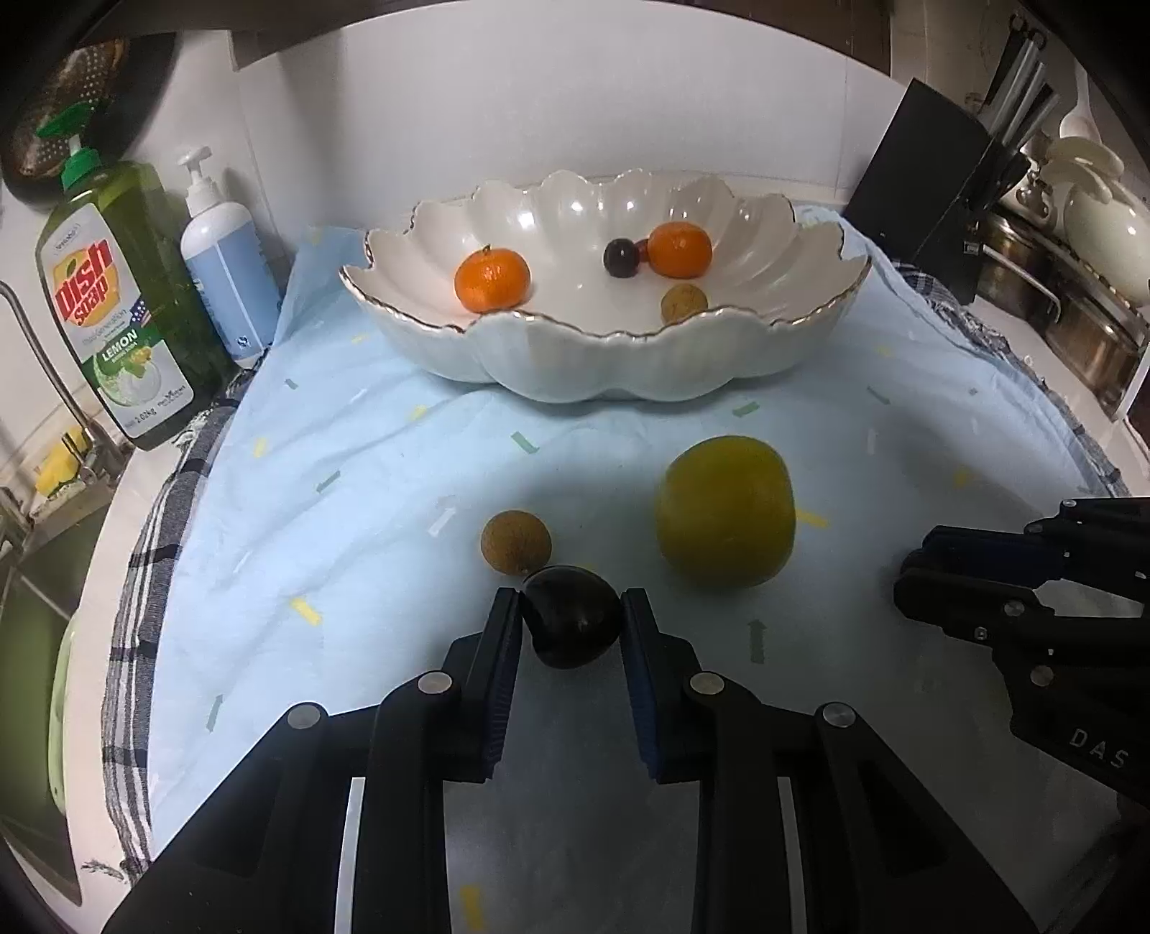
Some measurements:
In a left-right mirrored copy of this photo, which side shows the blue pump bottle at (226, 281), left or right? right
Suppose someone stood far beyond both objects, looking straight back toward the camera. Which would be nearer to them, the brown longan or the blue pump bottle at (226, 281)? the blue pump bottle
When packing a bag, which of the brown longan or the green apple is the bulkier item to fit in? the green apple
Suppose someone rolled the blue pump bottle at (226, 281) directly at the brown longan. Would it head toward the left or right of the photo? right
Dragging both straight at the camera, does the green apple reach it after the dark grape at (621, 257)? no
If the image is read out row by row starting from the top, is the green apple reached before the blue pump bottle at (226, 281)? no
